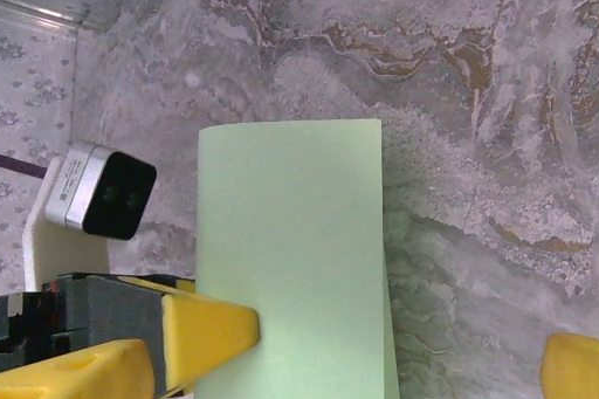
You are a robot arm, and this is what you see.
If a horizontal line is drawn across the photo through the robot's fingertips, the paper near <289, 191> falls above it.
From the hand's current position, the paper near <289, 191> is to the left.
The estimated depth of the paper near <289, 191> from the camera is 7.9 inches.
